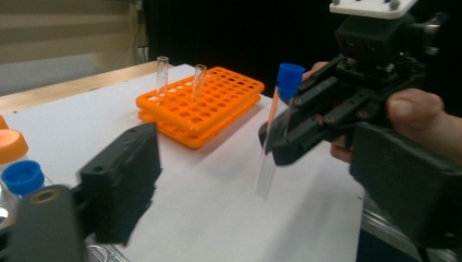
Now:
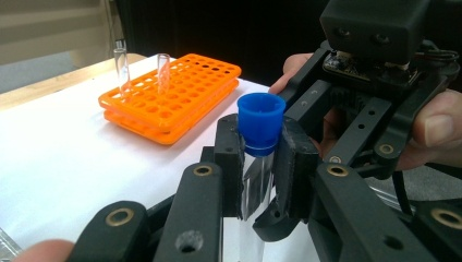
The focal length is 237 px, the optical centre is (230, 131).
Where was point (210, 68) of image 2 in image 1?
[236, 82]
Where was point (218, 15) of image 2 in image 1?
[240, 33]
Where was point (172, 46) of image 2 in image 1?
[193, 57]
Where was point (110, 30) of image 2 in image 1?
[135, 37]
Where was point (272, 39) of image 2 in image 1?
[290, 60]
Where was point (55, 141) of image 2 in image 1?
[92, 134]
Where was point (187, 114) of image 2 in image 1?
[215, 121]
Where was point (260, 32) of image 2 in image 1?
[279, 52]
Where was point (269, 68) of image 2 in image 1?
hidden
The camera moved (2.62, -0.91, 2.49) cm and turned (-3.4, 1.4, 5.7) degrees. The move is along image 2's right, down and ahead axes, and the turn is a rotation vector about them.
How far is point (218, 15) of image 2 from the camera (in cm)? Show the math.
Same point in image 1: (240, 33)
Lens distortion: small
With the camera's turn undone = (240, 33) rotated by (3.4, -1.4, -5.7) degrees = (224, 16)
Shift in x = 224 - 218 = 6 px, too small to triangulate
Depth by eye: about 113.9 cm
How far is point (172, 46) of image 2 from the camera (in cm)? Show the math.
Same point in image 1: (193, 57)
Lens distortion: small
With the camera's turn undone = (193, 57) rotated by (3.4, -1.4, -5.7) degrees = (178, 45)
Shift in x = 178 - 172 = 6 px, too small to triangulate
Depth by eye: about 138.4 cm
